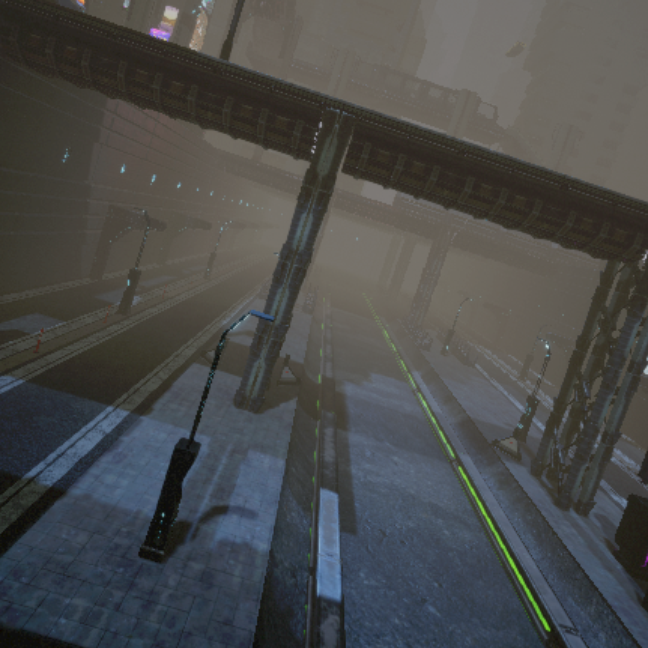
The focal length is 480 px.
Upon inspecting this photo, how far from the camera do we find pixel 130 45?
1611cm

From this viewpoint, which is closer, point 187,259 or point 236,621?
point 236,621

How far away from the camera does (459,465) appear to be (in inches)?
924

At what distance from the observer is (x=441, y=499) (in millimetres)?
20163

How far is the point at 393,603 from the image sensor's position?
13759mm

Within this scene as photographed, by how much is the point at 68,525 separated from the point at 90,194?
21.5m

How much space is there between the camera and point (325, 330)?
4035cm

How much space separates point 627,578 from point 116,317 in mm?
23750

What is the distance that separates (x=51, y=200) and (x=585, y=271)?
1812 inches

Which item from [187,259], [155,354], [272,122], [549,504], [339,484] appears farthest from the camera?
[187,259]

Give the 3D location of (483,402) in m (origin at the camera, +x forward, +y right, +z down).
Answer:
(32.66, 10.59, 4.95)

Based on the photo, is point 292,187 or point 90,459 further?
point 292,187

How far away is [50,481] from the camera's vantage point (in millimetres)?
12153

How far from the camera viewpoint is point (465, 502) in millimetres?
20576

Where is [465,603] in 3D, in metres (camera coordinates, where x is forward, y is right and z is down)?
(14.71, 4.02, 7.77)

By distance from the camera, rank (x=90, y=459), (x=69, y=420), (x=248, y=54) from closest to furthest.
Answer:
(x=90, y=459), (x=69, y=420), (x=248, y=54)

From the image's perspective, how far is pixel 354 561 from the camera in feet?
48.7

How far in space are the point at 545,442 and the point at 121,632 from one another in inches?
745

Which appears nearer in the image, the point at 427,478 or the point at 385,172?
the point at 385,172

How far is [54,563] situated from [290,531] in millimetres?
6389

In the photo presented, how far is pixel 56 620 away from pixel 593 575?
49.7 feet

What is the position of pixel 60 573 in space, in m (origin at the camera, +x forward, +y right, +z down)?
(9.90, -4.98, 4.63)

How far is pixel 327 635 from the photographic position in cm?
1108
